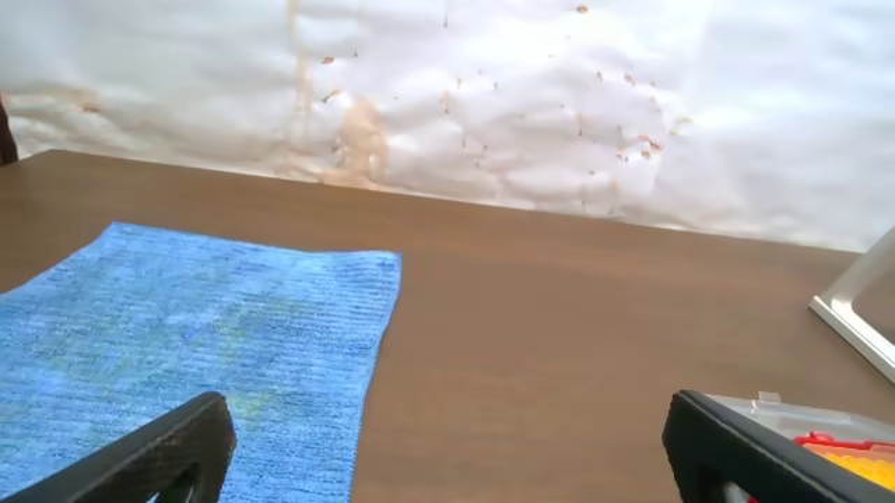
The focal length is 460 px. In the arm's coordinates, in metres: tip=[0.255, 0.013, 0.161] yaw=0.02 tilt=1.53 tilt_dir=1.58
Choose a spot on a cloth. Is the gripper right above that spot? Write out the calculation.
Cloth: at (183, 336)
Going straight down, the gripper lands: below the image
Offset right in the image: about -0.185 m
Offset up in the image: about 0.189 m
Image right, in the arm's axes = (cos(yaw), sin(yaw)) = (cos(0.02), sin(0.02)) = (1.000, 0.020)
Image up, in the arm's axes = (-sin(yaw), cos(yaw)) = (-0.020, 1.000)
Move = offset right * image right + offset up * image up = -0.185 * (1.000, 0.020) + 0.189 * (-0.020, 1.000) = (-0.189, 0.185) m
Goal = tip + move = (0.255, 0.013) + (-0.189, 0.185) = (0.066, 0.198) m
Length of the move = sqrt((-0.189)^2 + 0.185^2) = 0.264 m
Lined up (within 0.02 m)? 0.264 >= 0.02, so no
